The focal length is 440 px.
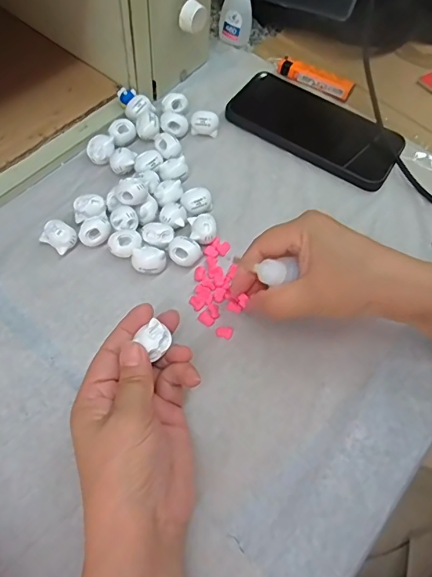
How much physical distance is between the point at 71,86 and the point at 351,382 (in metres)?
0.369

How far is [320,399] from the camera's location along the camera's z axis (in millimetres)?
306

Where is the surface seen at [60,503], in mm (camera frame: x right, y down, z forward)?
(-94, 129, 264)

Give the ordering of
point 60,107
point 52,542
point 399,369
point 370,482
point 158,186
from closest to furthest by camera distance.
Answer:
point 52,542 → point 370,482 → point 399,369 → point 158,186 → point 60,107

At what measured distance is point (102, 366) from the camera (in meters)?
0.269

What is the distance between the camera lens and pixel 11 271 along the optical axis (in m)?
0.338

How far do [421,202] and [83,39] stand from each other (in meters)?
0.351

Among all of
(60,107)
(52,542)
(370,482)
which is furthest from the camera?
(60,107)

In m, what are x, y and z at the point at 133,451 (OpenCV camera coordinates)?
(-0.042, 0.084, 0.226)

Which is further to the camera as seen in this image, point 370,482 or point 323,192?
point 323,192

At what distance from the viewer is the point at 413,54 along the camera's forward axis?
0.508m

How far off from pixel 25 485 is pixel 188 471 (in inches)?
4.01

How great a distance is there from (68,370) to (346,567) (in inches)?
8.50

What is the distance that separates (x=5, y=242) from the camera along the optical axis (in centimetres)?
34.7

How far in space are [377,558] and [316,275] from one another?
298 mm

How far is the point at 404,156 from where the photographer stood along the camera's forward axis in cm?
42.4

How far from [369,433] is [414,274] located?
11.4 centimetres

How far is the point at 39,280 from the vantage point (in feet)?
1.105

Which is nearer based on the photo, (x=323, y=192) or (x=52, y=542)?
(x=52, y=542)

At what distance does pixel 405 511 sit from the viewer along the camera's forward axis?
1.366 feet

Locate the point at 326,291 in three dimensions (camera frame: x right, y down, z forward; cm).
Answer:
(6.9, 0.2, 27.6)

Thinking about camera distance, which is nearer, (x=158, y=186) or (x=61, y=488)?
(x=61, y=488)

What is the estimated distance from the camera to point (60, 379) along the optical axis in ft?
0.985
